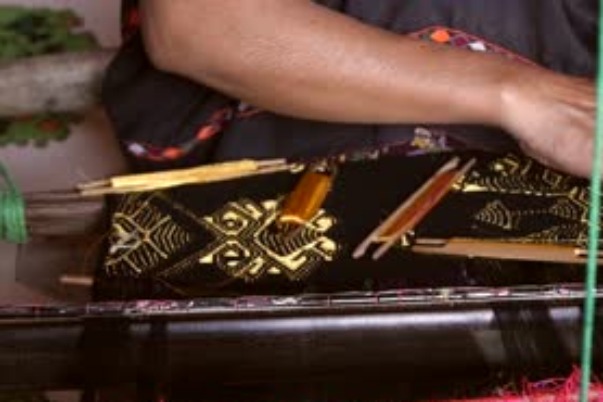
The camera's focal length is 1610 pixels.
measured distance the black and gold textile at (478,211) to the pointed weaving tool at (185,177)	0.23 m
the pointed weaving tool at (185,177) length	0.17 m
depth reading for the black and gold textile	1.22 m
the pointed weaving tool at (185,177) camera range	1.23 m
